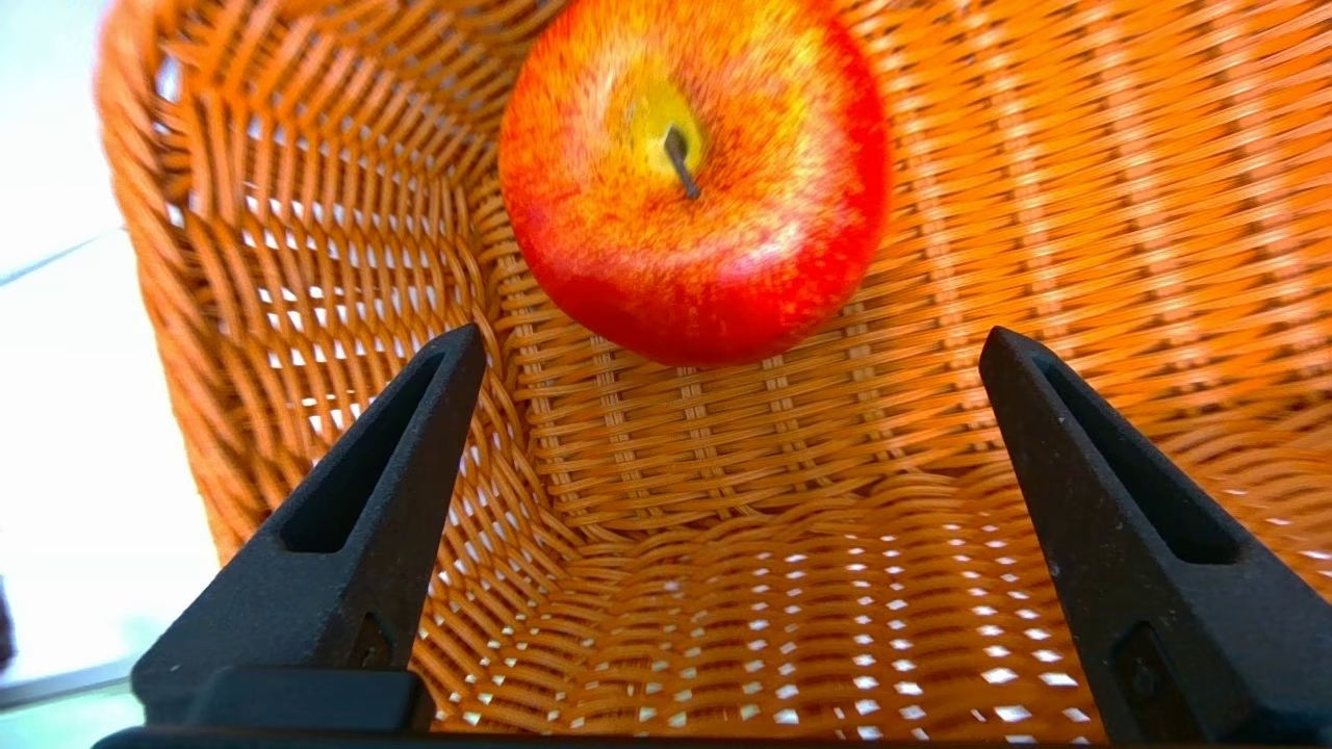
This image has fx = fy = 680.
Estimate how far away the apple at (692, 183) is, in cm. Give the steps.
True span: about 7.9 cm
Opposite edges: (501, 183), (889, 183)
Span in the image = 889 - 501 = 388 px
Distance = focal length * true span / span in the image = 680 * 7.9 / 388 = 13.8 cm
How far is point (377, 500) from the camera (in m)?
0.08
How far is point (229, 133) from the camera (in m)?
0.15
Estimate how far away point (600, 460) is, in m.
0.20
